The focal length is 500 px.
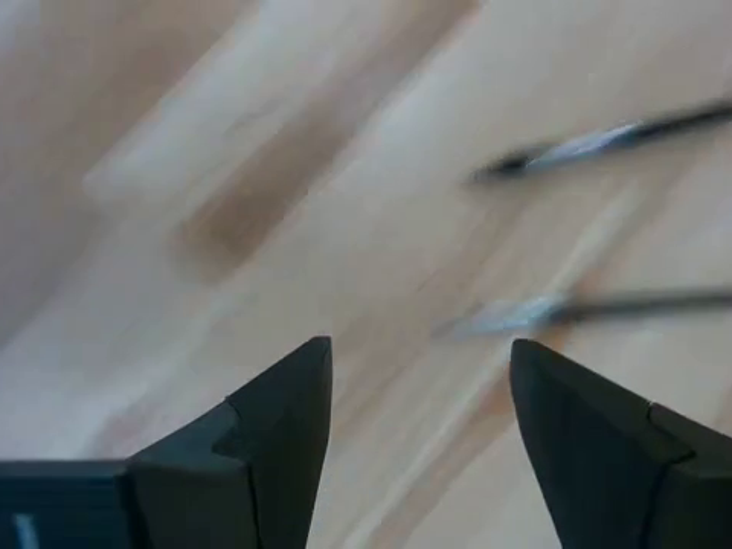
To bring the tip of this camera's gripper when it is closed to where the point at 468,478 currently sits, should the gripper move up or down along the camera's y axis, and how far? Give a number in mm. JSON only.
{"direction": "down", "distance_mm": 52}

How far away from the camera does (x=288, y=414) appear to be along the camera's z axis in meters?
0.071

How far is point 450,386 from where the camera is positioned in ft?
0.545

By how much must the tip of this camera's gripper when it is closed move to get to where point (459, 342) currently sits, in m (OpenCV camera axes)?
(0.017, 0.003, 0.056)

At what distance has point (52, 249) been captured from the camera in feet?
0.428

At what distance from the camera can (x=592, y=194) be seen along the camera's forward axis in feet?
0.567

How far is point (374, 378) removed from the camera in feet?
0.520

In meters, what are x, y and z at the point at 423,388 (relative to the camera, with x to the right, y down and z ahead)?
(0.019, 0.038, 0.163)

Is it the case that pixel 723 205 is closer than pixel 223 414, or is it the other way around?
pixel 223 414

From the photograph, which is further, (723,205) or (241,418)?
(723,205)

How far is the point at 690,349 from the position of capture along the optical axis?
19.4 cm

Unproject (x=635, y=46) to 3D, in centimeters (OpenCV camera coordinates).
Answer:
(9.5, -8.1, 17.0)

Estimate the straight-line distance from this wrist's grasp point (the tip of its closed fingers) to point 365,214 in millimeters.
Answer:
59

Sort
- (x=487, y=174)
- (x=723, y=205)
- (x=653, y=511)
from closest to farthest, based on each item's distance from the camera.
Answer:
(x=653, y=511) < (x=487, y=174) < (x=723, y=205)

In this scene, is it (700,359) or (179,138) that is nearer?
(179,138)

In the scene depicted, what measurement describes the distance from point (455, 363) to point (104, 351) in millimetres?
106

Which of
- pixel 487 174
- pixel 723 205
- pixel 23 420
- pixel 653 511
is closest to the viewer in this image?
pixel 653 511

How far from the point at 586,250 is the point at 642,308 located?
3.6 centimetres

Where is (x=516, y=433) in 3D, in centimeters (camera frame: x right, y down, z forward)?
(5.4, 5.8, 17.6)

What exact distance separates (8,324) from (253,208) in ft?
0.227

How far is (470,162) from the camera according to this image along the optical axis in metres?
0.159

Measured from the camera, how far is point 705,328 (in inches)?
7.66

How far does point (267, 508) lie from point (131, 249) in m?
0.095

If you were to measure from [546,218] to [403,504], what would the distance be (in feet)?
0.359

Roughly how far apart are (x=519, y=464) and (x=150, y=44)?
7.01 inches

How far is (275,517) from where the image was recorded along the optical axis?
6.7cm

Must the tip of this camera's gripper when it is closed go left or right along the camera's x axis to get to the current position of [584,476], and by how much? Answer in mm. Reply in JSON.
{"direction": "right", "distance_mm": 19}
